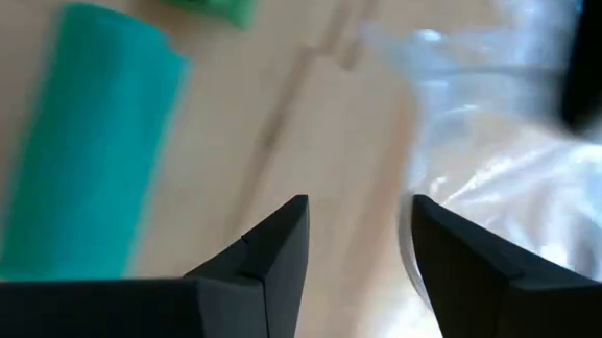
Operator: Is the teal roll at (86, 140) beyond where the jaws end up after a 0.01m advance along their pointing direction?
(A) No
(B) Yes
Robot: (B)
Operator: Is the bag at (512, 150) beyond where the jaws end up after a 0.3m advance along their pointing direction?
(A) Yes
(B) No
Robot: (B)
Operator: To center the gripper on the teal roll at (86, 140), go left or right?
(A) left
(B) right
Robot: (A)
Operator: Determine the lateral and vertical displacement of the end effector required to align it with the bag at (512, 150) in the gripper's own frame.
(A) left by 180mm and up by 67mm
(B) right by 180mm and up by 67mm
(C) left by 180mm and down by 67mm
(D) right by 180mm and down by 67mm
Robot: (D)
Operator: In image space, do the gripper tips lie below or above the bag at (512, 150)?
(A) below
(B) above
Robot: (A)
